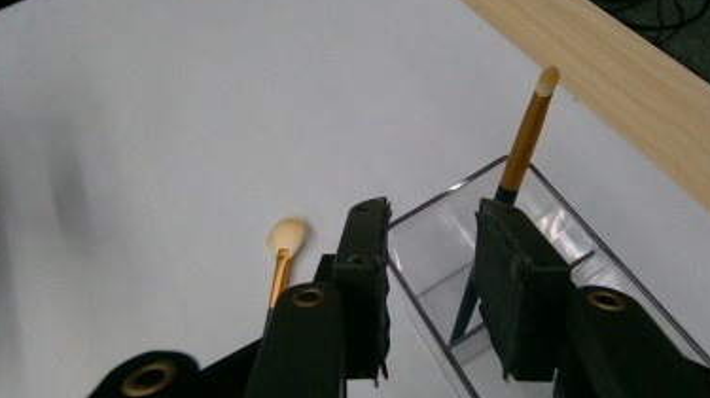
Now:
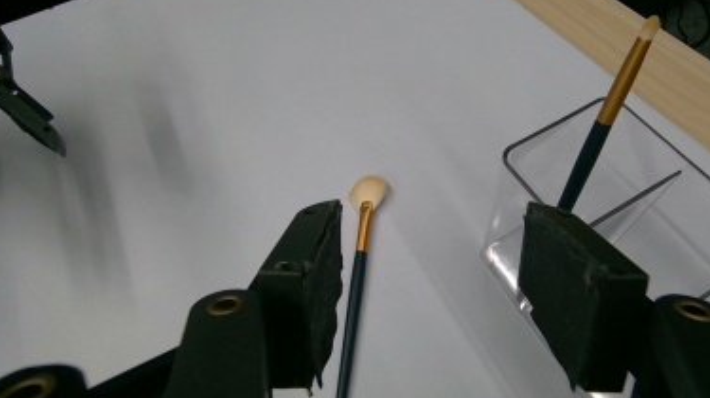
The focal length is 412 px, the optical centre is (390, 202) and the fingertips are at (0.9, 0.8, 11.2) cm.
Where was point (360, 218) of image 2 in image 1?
[276, 269]
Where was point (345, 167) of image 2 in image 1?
[262, 218]
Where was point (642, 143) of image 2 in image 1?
[549, 213]
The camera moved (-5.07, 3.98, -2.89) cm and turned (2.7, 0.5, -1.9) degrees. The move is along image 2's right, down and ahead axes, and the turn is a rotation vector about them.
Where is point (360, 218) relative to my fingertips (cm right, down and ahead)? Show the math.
In image 1: (276, 269)
Lens distortion: small
Without the rotation = (276, 269) rotated by (-2.7, -0.5, 1.9) degrees = (269, 285)
Shift in x = 269 - 360 = -91 px
Pixels from centre = 269 - 390 = -121 px
Depth = (focal length * move right - pixels from centre * move ahead) / shift = (412 * (-5.07) - (-121) * (-2.89)) / (-91) = (-2088.84 - 349.69) / (-91) = -2438.53 / (-91) = 26.8 cm
Right of the camera = (x - centre x) * depth / focal length = (360 - 390) * 26.8 / 412 = -2.0 cm
Down from the camera = (y - centre y) * depth / focal length = (218 - 202) * 26.8 / 412 = 1.0 cm
Offset = (right, down, depth) - fingertips = (-2.0, 1.0, 26.8) - (0.9, 0.8, 11.2) = (-2.9, 0.2, 15.6) cm
Between the fingers? no
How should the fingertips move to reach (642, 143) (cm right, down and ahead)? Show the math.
In image 1: (549, 213)
Lens distortion: small
Without the rotation = (549, 213) rotated by (-2.7, -0.5, 1.9) degrees = (545, 238)
Shift in x = 545 - 642 = -97 px
Pixels from centre = 545 - 390 = 155 px
Depth = (focal length * move right - pixels from centre * move ahead) / shift = (412 * (-5.07) - 155 * (-2.89)) / (-97) = (-2088.84 - (-447.95)) / (-97) = -1640.89 / (-97) = 16.9 cm
Right of the camera = (x - centre x) * depth / focal length = (642 - 390) * 16.9 / 412 = 10.3 cm
Down from the camera = (y - centre y) * depth / focal length = (143 - 202) * 16.9 / 412 = -2.4 cm
Offset = (right, down, depth) - fingertips = (10.3, -2.4, 16.9) - (0.9, 0.8, 11.2) = (9.4, -3.2, 5.7) cm
Between the fingers? no
